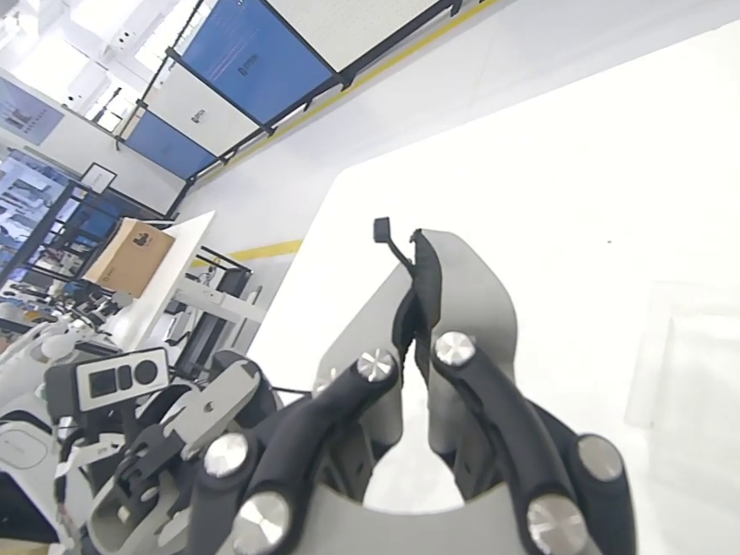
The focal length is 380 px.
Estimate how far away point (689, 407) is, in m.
0.237
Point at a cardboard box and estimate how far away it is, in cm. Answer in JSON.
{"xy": [133, 255], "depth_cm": 150.0}
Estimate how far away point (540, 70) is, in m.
1.517
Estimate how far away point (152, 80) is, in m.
3.584
